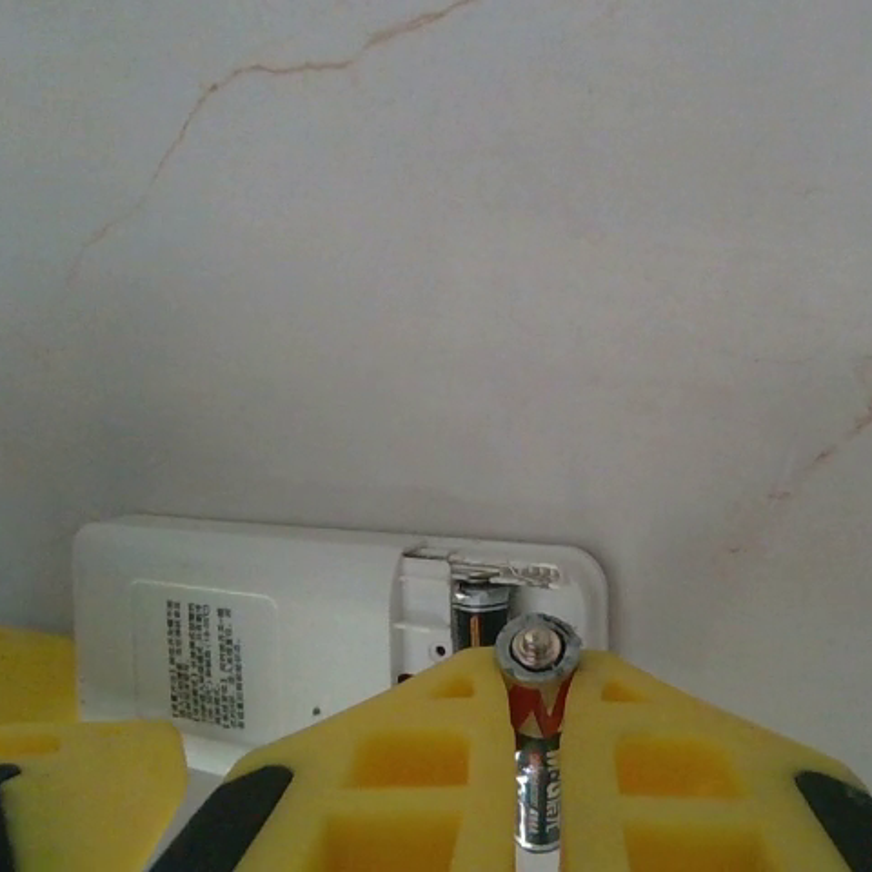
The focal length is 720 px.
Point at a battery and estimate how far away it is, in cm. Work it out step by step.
Pixel: (482, 604)
Edges: (451, 614), (507, 614)
Apparent span = 507 - 451 = 56 px
True span ≈ 1.0 cm
Depth = focal length · true span / apparent span = 720 · 1.0 / 56 = 12.9 cm
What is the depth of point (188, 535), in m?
0.15
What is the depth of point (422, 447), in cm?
14.6
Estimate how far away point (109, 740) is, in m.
0.12
